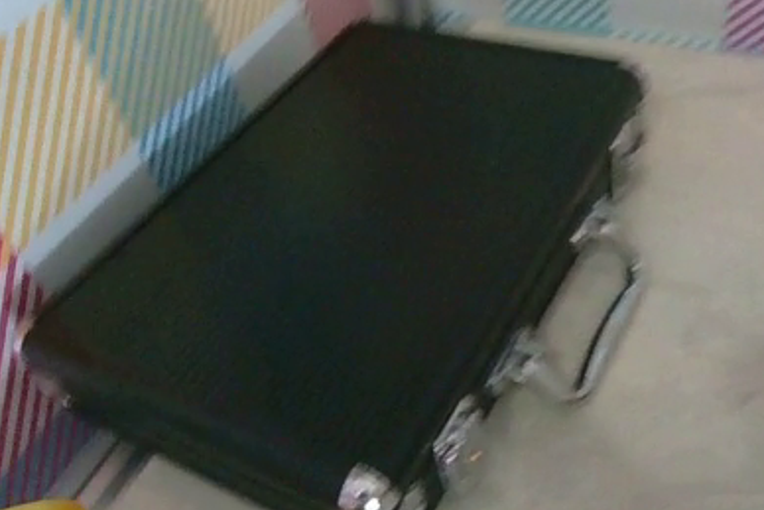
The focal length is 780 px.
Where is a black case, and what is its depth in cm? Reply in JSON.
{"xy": [329, 288], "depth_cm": 34.3}
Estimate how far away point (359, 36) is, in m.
0.495
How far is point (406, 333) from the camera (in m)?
0.321
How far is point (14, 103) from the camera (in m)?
0.350
